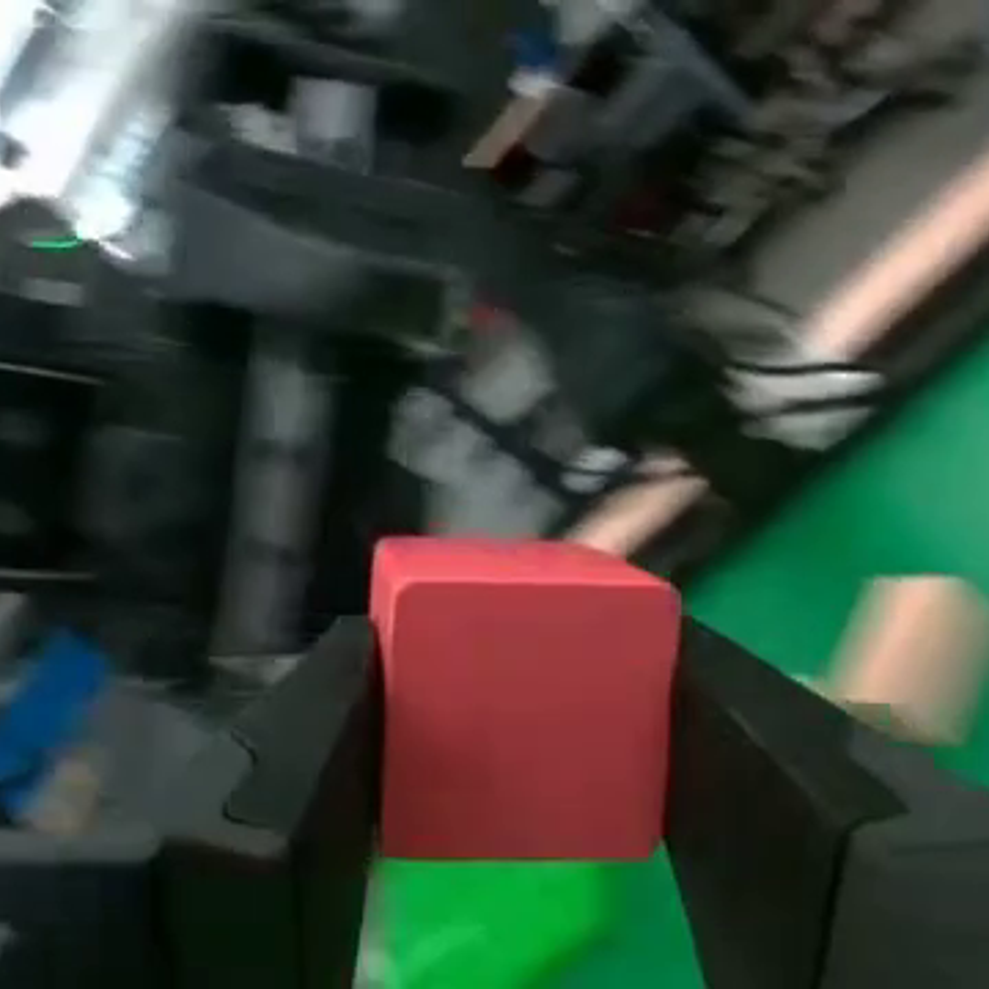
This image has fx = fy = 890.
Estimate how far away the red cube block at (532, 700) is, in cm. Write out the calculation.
True size ~ 2.9 cm
Edge pixels: (383, 700), (668, 700)
Size in pixels = 668 - 383 = 285 px
Distance from the camera = focal length * true size / size in pixels = 890 * 2.9 / 285 = 9.1 cm
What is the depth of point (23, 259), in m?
0.229
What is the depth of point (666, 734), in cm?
8.9
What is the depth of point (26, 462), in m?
0.187
